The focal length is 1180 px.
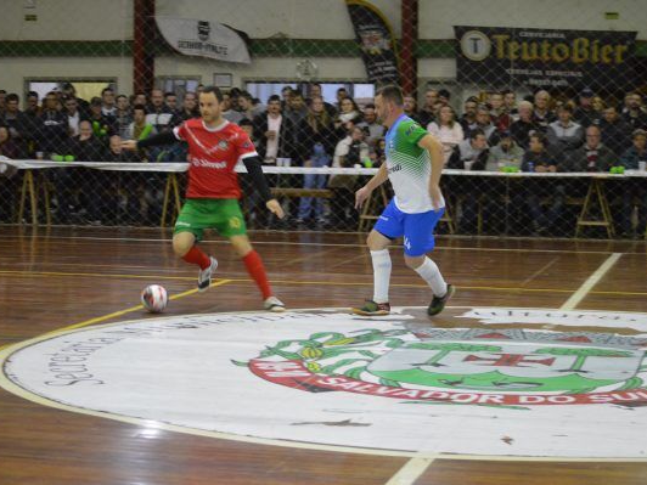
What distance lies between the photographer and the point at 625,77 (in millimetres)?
18179

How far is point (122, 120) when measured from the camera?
50.4 feet

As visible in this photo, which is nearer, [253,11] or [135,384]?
[135,384]

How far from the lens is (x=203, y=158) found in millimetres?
7710

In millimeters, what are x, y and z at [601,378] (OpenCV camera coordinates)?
(1196, 586, 5108)

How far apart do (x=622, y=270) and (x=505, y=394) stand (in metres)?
5.96

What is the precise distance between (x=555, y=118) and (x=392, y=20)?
5.63 metres

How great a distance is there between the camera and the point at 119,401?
4.62 m

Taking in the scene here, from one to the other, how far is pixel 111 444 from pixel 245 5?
16.0m

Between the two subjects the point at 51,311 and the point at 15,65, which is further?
the point at 15,65

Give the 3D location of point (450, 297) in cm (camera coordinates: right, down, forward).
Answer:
(84, 36, 787)

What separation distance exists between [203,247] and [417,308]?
5084mm

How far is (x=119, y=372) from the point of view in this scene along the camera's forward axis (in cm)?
521

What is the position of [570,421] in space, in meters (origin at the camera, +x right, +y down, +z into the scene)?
(0.90, 0.65, 4.30)

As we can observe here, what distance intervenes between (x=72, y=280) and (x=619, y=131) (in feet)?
24.1

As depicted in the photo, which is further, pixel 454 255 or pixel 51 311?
pixel 454 255

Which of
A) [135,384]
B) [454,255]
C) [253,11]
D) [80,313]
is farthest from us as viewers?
[253,11]

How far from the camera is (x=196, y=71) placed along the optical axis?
19.4 meters

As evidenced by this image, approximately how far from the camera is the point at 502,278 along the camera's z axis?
31.6 feet

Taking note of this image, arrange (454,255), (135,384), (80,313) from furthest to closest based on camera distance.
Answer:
(454,255) > (80,313) > (135,384)

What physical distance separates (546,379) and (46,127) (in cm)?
1160

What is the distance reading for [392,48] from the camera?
18873 mm

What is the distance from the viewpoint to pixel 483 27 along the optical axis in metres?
18.1
